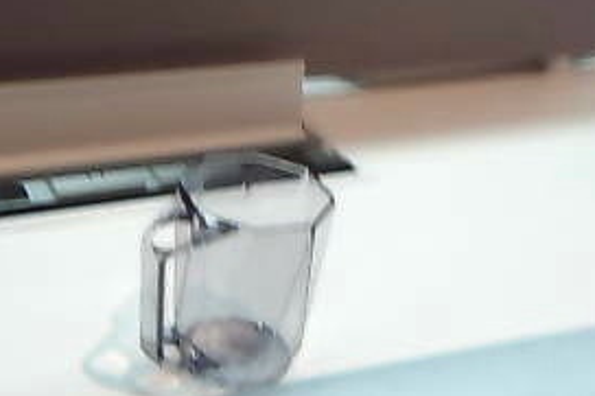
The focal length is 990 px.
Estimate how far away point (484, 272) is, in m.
0.65
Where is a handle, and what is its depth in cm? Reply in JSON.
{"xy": [158, 259], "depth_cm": 47.8}
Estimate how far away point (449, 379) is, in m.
0.51
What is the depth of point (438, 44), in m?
0.92
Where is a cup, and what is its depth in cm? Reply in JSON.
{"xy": [230, 259], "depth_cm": 48.0}
